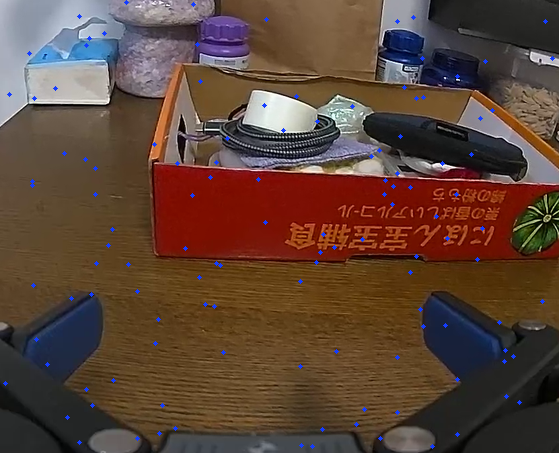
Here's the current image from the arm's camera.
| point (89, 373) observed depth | 241 millimeters |
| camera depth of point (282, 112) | 343 millimeters |
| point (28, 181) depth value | 392 millimeters |
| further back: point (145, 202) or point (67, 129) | point (67, 129) |
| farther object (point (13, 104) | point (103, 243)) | point (13, 104) |
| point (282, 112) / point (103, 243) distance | 155 millimeters |
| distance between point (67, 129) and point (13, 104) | 308 millimeters |
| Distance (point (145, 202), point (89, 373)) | 175 millimeters |
